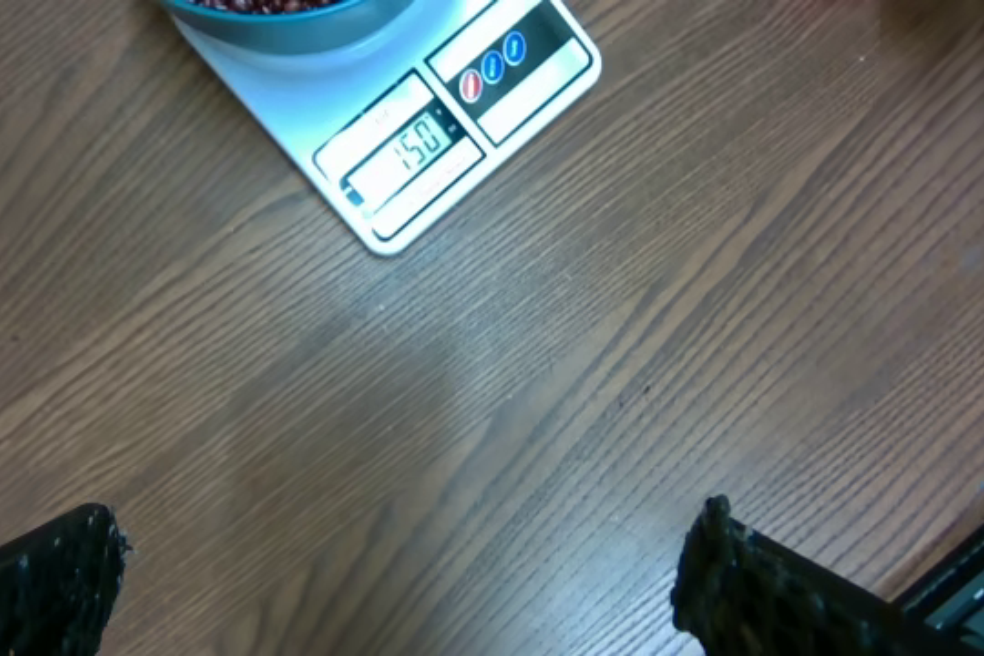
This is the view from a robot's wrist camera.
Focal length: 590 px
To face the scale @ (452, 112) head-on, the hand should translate 21 mm to the right and 40 mm up.
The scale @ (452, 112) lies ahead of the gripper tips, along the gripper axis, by 237 mm.
